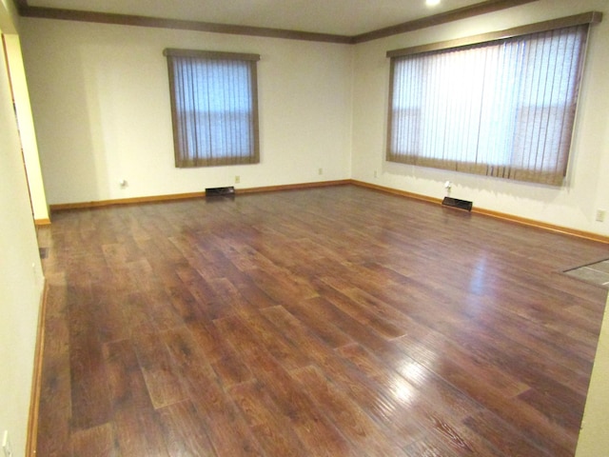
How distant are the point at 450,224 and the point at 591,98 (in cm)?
186

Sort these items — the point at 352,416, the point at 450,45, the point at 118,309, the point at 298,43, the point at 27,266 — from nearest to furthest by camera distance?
the point at 352,416 < the point at 27,266 < the point at 118,309 < the point at 450,45 < the point at 298,43

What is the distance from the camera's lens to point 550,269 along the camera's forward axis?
359 centimetres

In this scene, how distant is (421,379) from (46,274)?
2.98 m

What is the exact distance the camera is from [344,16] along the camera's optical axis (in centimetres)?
580

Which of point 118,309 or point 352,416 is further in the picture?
point 118,309

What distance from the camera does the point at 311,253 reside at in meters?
3.98

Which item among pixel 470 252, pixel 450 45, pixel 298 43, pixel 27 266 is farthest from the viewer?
pixel 298 43

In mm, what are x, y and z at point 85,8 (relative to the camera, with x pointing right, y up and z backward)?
(-2701, 2712, -5324)

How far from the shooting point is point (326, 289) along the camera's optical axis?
3.15 meters

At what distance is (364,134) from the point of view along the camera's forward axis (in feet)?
24.5

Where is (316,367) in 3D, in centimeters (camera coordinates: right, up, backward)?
(6, -70, -218)

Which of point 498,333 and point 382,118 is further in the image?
point 382,118

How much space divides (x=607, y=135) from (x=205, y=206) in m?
4.78

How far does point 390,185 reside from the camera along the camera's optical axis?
23.1 feet

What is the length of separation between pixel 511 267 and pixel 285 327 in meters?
2.17

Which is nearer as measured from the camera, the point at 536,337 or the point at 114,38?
the point at 536,337

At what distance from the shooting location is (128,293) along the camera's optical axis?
3094 mm

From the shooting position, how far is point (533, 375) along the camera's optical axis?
2115 millimetres

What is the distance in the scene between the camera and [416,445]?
167 cm

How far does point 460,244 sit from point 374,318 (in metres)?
1.97

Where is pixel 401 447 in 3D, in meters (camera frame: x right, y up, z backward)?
(0.37, -0.84, -1.66)

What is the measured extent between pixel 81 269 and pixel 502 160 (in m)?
4.68
